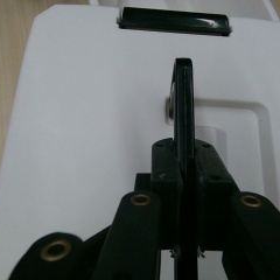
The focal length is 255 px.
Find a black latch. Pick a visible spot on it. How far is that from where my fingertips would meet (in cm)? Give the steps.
Where the fingertips would meet: pixel (174, 154), depth: about 11.2 cm
Black latch: pixel (173, 21), depth: about 14.3 cm
Ahead = object depth - fingertip depth = 14.3 - 11.2 = 3.1 cm
Right of the fingertips: about 0.2 cm
Down from the fingertips: about -7.3 cm
Straight-line distance = sqrt(ahead^2 + right^2 + down^2) = sqrt(3.1^2 + 0.2^2 + (-7.3)^2) = 7.9 cm
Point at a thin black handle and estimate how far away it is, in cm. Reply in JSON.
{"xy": [182, 98], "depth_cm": 9.6}
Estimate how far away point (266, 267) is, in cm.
4.9
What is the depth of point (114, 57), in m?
0.136
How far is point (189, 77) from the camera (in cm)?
9.8
